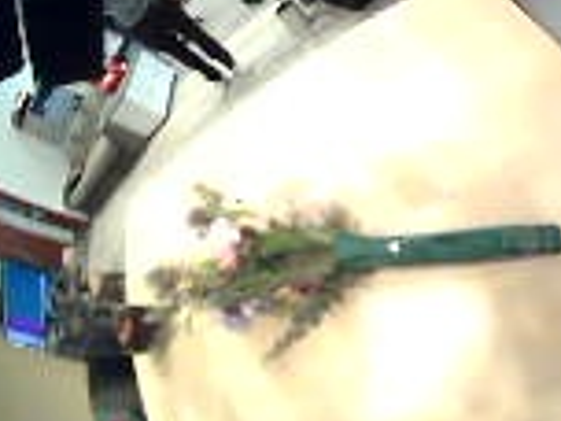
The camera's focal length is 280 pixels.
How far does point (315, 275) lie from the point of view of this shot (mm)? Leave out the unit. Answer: 359
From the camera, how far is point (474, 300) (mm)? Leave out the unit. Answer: 261
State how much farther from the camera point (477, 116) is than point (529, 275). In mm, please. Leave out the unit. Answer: 69
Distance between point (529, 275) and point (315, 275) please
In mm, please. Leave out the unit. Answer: 262
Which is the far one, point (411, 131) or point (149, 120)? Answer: point (149, 120)
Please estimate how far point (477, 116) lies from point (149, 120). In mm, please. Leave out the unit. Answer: 3161
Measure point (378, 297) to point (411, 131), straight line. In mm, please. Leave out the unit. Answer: 240
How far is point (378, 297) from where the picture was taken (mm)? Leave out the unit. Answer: 345
